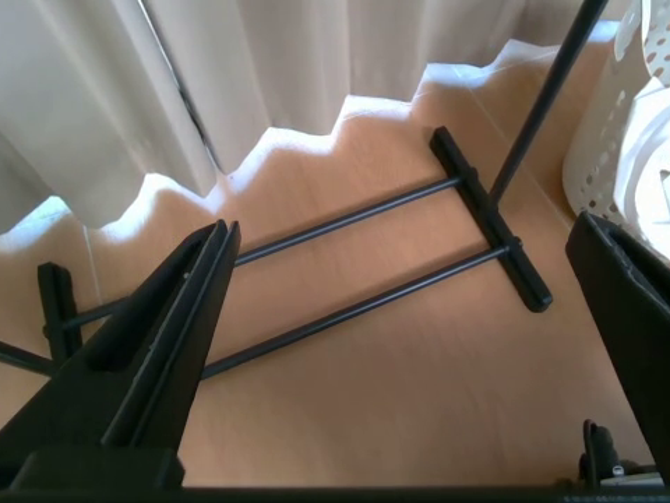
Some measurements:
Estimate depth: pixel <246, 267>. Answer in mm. 830 mm
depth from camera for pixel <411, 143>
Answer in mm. 939 mm
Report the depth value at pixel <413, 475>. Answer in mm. 665 mm
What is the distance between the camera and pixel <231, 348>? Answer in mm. 769 mm
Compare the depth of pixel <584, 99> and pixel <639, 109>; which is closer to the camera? pixel <639, 109>
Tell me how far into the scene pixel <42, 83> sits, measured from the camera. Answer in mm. 628 mm
